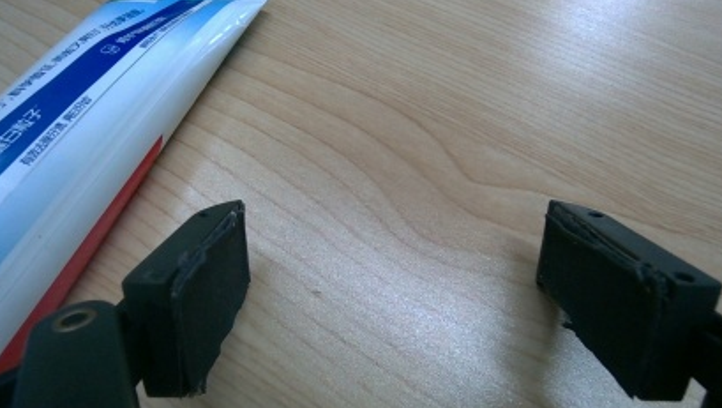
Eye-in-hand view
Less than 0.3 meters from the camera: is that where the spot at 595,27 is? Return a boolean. True
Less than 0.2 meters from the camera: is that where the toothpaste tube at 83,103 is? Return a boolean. True
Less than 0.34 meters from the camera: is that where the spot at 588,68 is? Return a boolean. True
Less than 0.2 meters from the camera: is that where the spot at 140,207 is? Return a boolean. True
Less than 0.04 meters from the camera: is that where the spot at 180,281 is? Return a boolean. False
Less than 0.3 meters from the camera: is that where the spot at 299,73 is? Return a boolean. True
